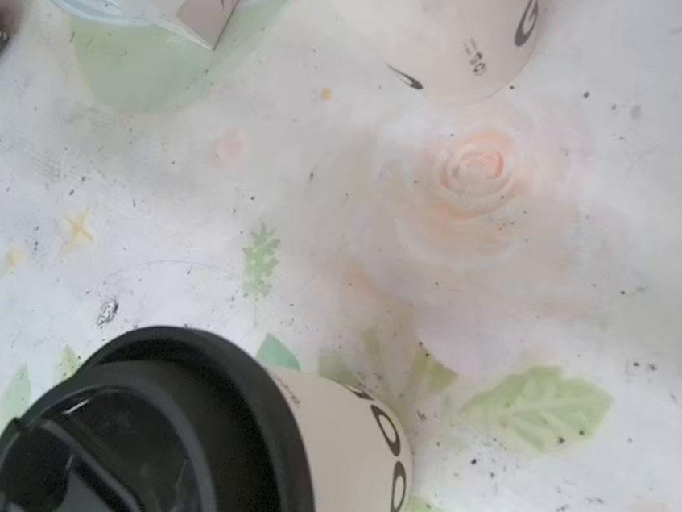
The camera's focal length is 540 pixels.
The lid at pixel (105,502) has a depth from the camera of 12cm.
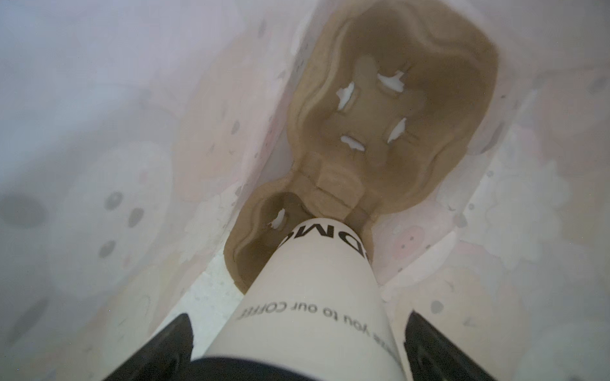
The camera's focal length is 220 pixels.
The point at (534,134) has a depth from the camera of 16cm.
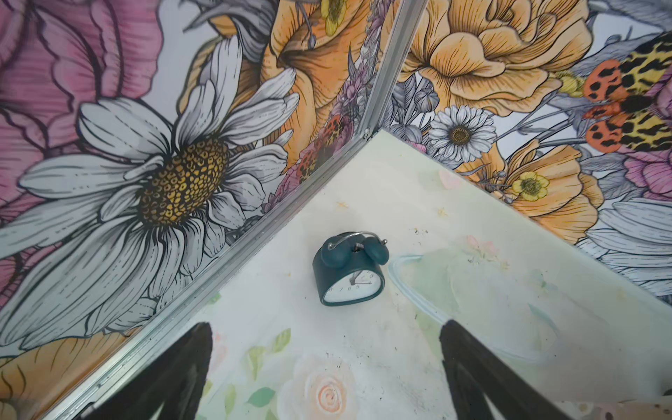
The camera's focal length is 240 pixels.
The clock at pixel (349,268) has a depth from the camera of 28cm.
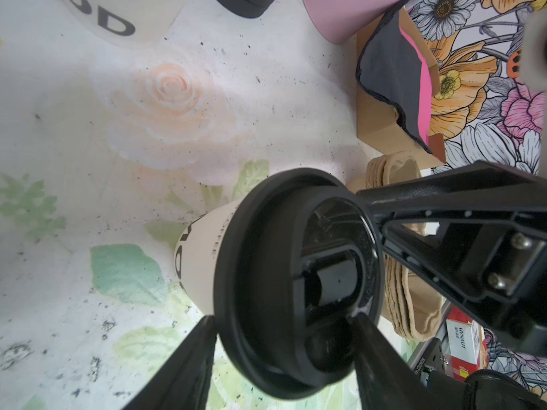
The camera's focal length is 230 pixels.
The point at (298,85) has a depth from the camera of 25cm.
